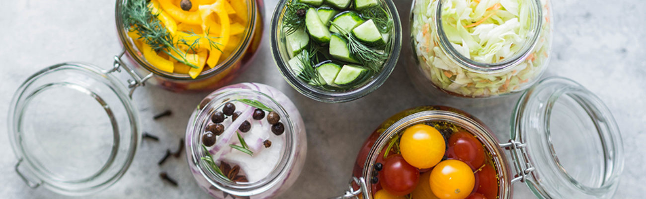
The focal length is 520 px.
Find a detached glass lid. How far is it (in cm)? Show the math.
Position in the image: (73, 128)
Edge pixels: (30, 186), (118, 60)
Size in the image = √((118 - 30)² + (186 - 60)²) = 154 px
Physical size ≈ 11.1 cm
Distance = focal length · physical size / size in the image = 520 · 11.1 / 154 = 37.5 cm
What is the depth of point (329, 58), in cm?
33.6
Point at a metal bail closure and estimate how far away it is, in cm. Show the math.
Position in the image: (130, 71)
Edge pixels: (114, 58), (144, 85)
Size in the image = √((144 - 114)² + (85 - 58)²) = 40 px
Physical size ≈ 2.8 cm
Distance = focal length · physical size / size in the image = 520 · 2.8 / 40 = 36.4 cm
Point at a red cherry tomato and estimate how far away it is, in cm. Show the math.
Position in the image: (398, 175)
Edge pixels: (385, 159), (411, 191)
Size in the image = √((411 - 385)² + (191 - 159)²) = 41 px
Physical size ≈ 2.5 cm
Distance = focal length · physical size / size in the image = 520 · 2.5 / 41 = 31.7 cm
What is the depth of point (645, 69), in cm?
40.2
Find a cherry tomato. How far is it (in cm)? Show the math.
Position in the image: (422, 146)
Edge pixels: (402, 135), (443, 156)
Size in the image = √((443 - 402)² + (156 - 135)²) = 46 px
Physical size ≈ 2.8 cm
Distance = focal length · physical size / size in the image = 520 · 2.8 / 46 = 31.7 cm
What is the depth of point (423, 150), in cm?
30.6
